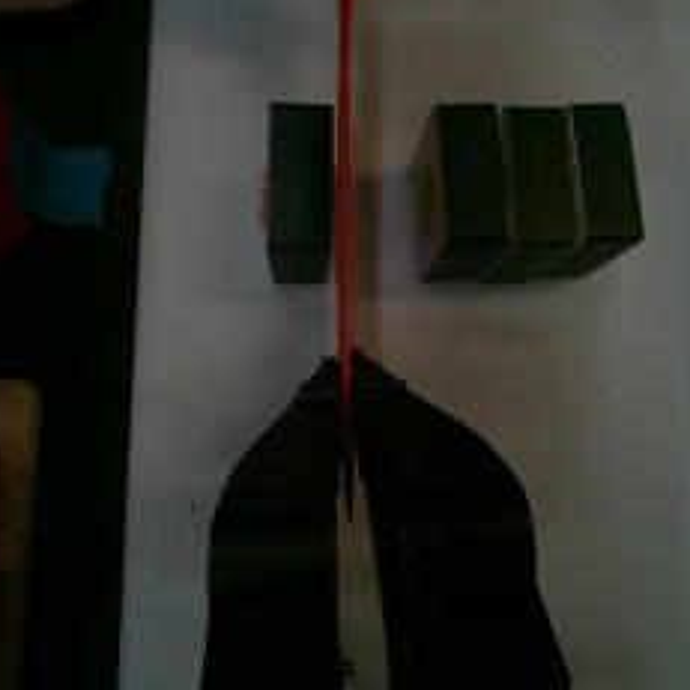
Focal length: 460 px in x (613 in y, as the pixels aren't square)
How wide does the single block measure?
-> 0.017 m
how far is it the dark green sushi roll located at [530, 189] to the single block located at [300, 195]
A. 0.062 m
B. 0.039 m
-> A
